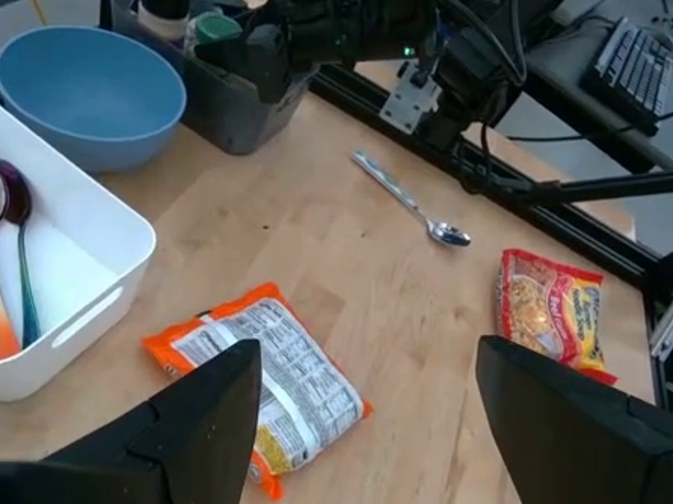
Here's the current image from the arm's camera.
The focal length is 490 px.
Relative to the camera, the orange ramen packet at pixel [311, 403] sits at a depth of 0.351 m.
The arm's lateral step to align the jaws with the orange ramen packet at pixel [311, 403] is 0.018 m left.
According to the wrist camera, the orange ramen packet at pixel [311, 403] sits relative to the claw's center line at 0.156 m down.
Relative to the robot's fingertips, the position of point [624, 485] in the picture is lower.
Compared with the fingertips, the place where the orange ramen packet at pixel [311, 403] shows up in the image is lower.
